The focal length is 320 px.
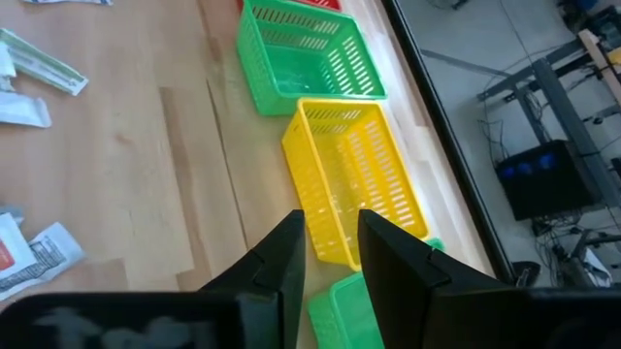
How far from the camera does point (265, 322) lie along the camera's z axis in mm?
46

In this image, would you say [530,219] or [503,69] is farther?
[503,69]

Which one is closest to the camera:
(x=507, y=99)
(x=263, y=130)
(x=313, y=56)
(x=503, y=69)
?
(x=263, y=130)

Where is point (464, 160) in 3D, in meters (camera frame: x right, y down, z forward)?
(0.239, -0.017, 0.486)

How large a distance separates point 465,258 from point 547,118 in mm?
2949

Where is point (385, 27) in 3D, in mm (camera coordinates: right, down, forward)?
(129, -245, 534)

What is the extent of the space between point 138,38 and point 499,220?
99.66 inches

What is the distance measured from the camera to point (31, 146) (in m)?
0.203

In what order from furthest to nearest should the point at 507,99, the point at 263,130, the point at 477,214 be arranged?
1. the point at 507,99
2. the point at 477,214
3. the point at 263,130

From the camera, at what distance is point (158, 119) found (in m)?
0.258

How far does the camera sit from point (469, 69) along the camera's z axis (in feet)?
9.598

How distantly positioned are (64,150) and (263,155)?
15.2cm

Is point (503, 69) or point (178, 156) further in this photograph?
point (503, 69)

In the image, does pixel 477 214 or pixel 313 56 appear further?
pixel 477 214

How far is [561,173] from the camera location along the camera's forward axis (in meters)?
2.141

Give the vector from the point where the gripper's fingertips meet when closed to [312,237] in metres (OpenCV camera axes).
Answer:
(-0.008, 0.042, 0.185)

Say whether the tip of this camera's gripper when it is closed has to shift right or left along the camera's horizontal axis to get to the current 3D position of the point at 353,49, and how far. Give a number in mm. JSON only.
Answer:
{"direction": "right", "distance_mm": 42}

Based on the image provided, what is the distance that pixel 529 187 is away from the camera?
2311 mm

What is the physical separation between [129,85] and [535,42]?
4.681 metres

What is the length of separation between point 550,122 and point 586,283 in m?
1.301

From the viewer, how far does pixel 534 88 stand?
275.7 centimetres

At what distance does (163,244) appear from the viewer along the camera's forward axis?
0.227 metres

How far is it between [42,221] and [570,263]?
10.689ft

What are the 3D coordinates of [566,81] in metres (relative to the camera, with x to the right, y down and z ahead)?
(2.218, -0.774, 2.699)

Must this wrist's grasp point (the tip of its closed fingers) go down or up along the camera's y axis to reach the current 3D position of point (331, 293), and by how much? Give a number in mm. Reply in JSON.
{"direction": "down", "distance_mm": 68}

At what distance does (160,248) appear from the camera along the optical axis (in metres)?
0.224

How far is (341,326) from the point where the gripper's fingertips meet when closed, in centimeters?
14.2
